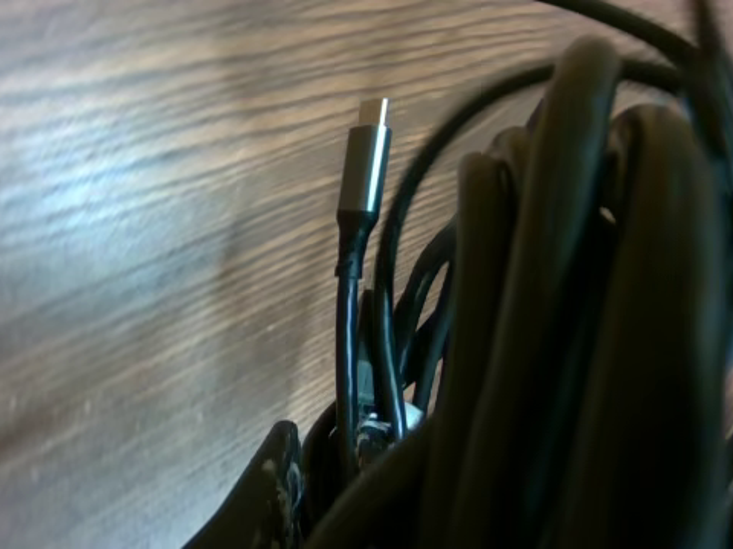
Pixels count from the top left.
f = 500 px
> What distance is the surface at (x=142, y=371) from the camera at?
0.171 m
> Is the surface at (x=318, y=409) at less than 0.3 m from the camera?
Yes
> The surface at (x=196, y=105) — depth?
0.189 m
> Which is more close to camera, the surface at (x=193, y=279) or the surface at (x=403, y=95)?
The surface at (x=193, y=279)
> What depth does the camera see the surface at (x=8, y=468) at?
0.148 m
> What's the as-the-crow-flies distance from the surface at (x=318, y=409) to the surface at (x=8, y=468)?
0.111 m
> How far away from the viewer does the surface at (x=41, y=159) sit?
0.159 m
